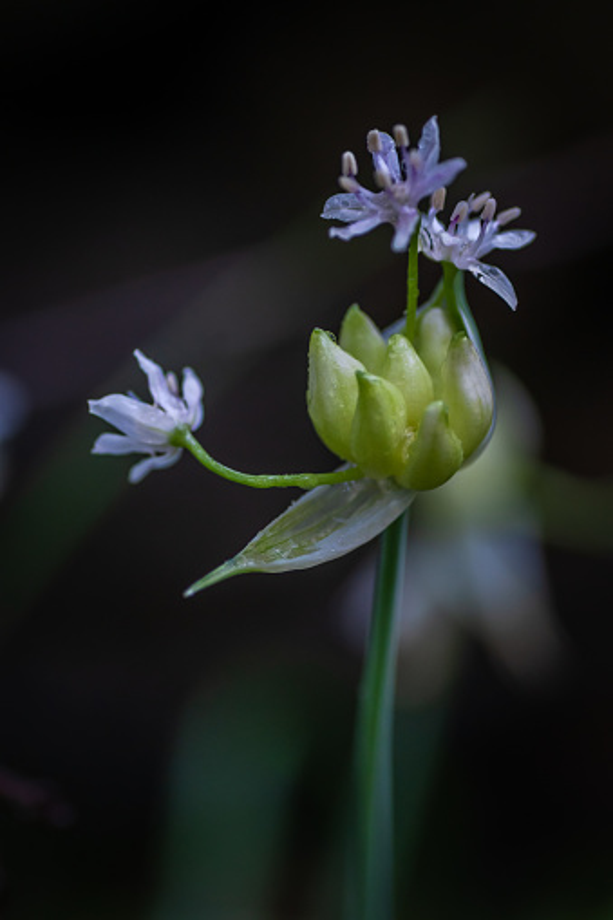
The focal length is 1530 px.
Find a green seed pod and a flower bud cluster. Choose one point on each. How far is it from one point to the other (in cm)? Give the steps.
Green seed pod: pixel (331, 393), depth ≈ 11.2 cm
Flower bud cluster: pixel (400, 398), depth ≈ 11.1 cm
Offset across the image ≈ 0.5 cm
Depth offset = 11.2 - 11.1 = 0.1 cm
Total distance = √(offset across the image² + depth offset²) = √(0.5² + 0.1²) = 0.5 cm
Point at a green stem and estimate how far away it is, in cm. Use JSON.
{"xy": [264, 478], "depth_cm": 10.7}
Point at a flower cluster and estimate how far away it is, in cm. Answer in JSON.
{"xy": [405, 199], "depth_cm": 10.9}
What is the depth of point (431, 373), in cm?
11.5
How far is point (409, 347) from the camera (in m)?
0.11
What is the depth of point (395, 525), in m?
0.12
